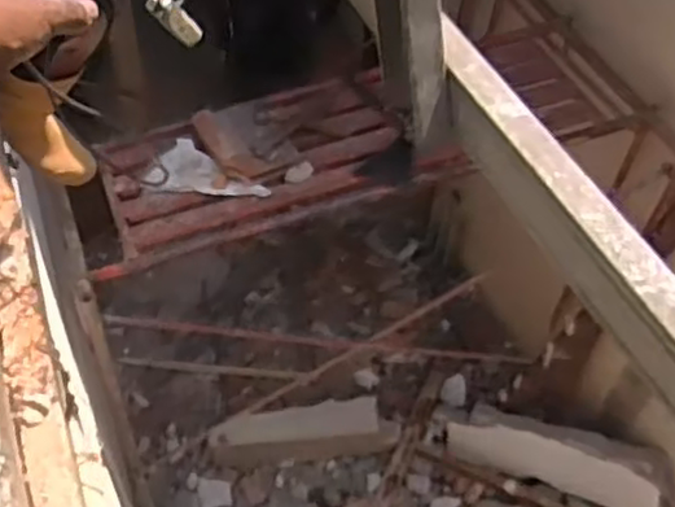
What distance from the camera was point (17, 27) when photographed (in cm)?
44.3

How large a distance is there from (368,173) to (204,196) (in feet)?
1.62

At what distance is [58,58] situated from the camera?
3.820 ft

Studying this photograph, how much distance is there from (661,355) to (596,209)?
0.13 m

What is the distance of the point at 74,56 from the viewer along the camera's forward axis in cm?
119.2

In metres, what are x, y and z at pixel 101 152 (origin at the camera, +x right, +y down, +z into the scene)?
(-0.709, -0.304, 2.493)

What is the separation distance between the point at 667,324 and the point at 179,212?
1.85 metres

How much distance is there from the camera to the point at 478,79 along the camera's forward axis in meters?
0.88

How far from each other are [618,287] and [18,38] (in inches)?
21.04

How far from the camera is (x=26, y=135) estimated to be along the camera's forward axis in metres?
1.37

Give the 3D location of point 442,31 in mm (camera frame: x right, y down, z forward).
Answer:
(104, -226, 886)

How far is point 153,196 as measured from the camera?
245.4 cm

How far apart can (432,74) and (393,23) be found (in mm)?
66

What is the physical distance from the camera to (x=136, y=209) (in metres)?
2.42

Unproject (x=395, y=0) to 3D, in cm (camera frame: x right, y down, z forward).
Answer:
(5.6, -25.1, 85.2)

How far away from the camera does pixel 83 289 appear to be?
7.371 feet

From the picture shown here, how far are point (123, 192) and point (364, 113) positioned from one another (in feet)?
2.45

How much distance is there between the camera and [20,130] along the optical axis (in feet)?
4.43
